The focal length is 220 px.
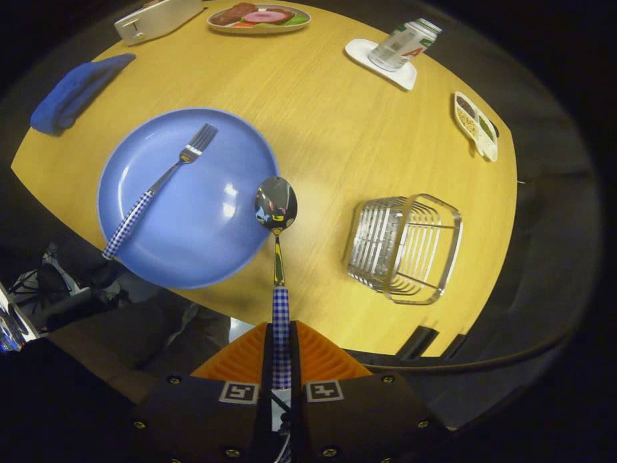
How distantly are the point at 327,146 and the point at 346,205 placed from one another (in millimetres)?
82

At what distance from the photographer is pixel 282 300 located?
145 mm

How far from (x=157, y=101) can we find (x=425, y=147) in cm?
37.6

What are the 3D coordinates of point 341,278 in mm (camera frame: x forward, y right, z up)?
(250, 39, -63)

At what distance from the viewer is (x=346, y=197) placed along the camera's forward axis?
244 mm

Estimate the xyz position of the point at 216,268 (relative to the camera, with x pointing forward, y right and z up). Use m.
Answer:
(0.210, -0.095, -0.044)

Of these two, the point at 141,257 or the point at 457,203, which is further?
the point at 457,203

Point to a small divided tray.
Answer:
(475, 124)

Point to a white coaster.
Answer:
(371, 58)

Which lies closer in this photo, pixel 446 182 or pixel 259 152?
pixel 259 152

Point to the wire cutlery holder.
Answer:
(405, 248)

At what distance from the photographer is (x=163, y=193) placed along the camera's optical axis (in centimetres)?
19.9

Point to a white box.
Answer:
[157,17]

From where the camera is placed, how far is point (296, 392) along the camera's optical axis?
0.206 feet

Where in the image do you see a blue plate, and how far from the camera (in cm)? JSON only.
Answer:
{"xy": [197, 238], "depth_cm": 21.3}

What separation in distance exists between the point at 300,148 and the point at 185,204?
0.479ft

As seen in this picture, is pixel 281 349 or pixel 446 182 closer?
pixel 281 349

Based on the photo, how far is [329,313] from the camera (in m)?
0.252

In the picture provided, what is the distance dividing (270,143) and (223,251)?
0.148 meters

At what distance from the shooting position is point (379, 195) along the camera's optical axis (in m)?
0.250

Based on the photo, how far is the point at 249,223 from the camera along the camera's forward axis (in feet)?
0.721

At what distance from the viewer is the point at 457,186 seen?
285mm

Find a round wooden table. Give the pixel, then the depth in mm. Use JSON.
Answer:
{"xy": [331, 124], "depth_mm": 233}
